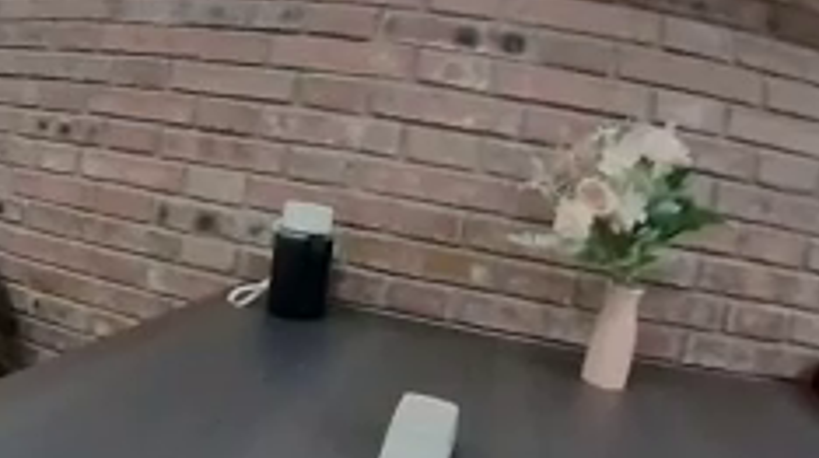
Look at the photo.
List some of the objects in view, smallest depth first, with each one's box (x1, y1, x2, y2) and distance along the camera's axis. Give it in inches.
white and pink flower bouquet: [522, 122, 718, 287], 21.2 in
pink vase: [581, 283, 644, 392], 24.7 in
black cylindrical container: [266, 203, 332, 318], 27.3 in

